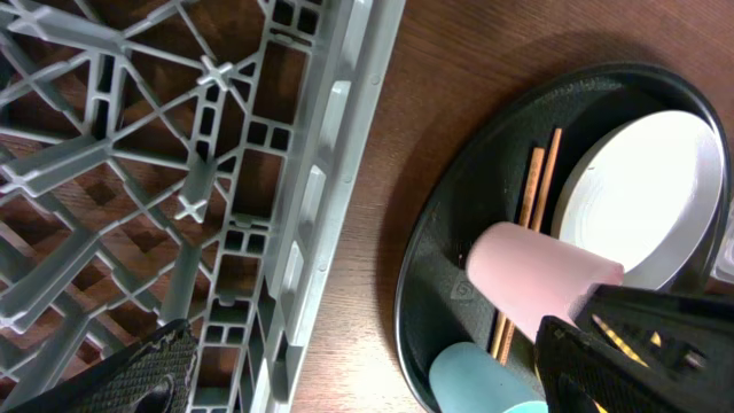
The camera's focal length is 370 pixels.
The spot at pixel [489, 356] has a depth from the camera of 32 centimetres.
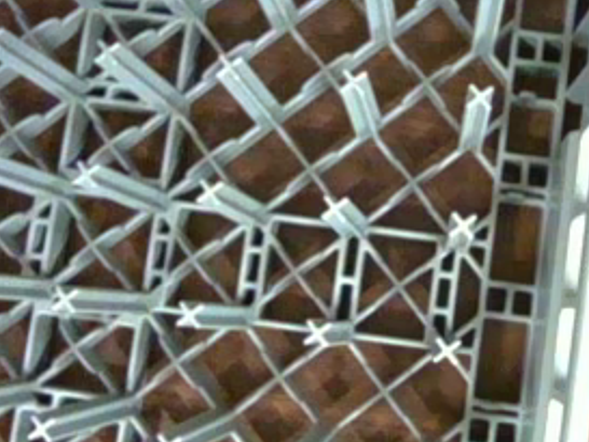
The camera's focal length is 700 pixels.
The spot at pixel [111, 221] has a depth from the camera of 40 centimetres.
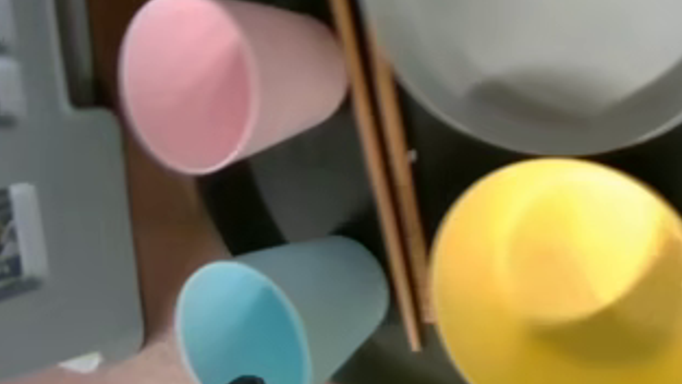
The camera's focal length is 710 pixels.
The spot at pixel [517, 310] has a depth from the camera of 33 centimetres.
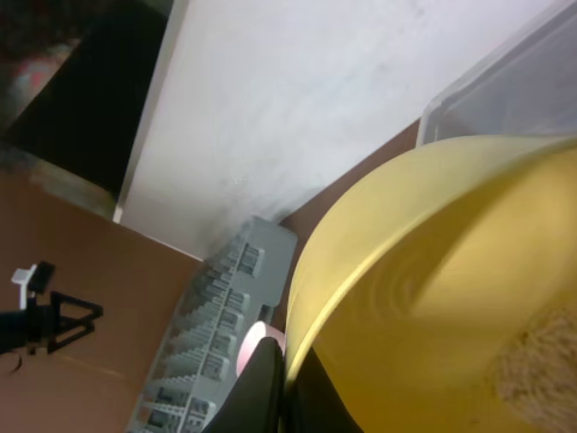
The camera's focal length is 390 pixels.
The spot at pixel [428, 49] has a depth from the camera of 49 centimetres.
